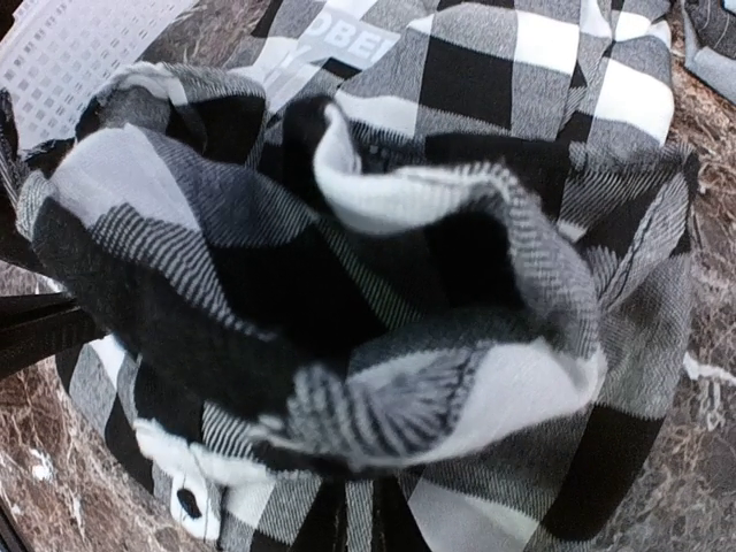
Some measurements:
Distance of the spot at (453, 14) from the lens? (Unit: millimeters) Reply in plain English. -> From the viewpoint of this photo, the spot at (453, 14) is 151 mm away.
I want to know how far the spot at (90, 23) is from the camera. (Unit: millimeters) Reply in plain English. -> From where the picture was taken, the spot at (90, 23) is about 182 mm away.
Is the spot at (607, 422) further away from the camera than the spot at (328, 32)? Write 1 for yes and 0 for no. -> 0
